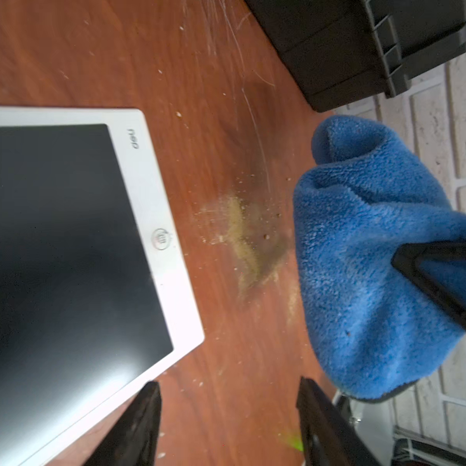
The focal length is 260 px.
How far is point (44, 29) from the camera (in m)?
0.135
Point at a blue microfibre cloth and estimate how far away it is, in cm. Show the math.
Location: (371, 202)
Endpoints: (308, 333), (434, 177)
Apparent size = √((434 − 308)² + (333 − 177)²) = 201 px
Real size ≈ 12.8 cm
Depth = focal length × real size / apparent size = 260 × 12.8 / 201 = 16.6 cm
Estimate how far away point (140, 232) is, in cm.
16.7
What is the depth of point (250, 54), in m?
0.268
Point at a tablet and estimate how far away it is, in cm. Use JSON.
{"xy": [32, 306], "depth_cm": 12.3}
